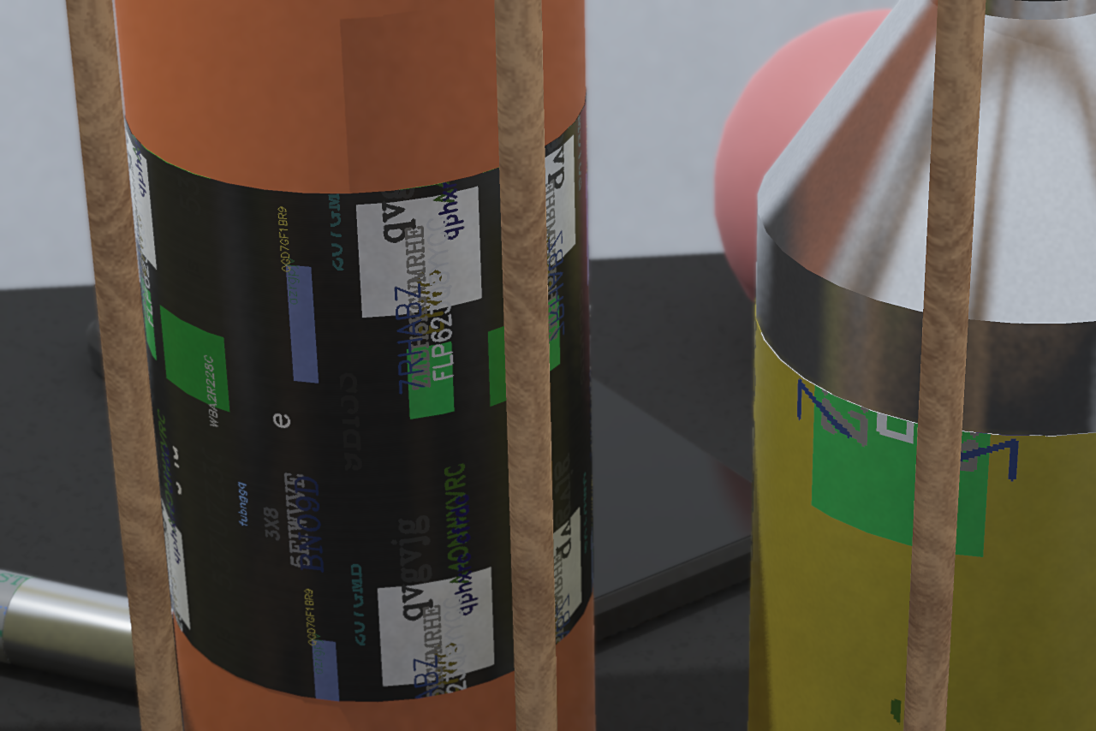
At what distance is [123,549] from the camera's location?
0.356 metres

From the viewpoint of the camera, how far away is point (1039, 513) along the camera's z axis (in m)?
0.356

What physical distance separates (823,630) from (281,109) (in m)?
0.097

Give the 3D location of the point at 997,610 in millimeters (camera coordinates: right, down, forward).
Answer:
(55, 30, 363)

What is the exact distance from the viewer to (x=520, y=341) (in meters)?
0.335

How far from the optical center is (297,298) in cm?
36.5

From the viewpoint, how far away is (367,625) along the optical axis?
38.7 centimetres

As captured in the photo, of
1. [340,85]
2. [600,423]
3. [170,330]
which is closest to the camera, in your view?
[340,85]

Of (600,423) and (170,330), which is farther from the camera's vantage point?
(600,423)

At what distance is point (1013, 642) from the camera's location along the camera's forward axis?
365 millimetres

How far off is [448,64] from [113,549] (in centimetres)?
17.7

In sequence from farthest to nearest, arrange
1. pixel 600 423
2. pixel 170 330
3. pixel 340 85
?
pixel 600 423 > pixel 170 330 > pixel 340 85

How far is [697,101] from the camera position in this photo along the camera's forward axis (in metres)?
0.875

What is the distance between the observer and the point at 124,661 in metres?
0.457

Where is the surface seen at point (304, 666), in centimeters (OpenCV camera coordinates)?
(-3.2, 4.0, 39.2)

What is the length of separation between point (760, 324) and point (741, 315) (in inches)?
7.85

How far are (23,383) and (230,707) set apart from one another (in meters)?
0.168

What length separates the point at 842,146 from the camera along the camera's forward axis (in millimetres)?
359

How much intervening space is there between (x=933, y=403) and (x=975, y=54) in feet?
0.140

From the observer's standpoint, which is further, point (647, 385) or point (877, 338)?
point (647, 385)

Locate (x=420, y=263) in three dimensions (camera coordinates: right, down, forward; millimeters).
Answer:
(-16, -13, 363)

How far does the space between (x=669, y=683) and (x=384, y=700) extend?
8.3 cm

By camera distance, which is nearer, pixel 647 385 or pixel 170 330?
pixel 170 330
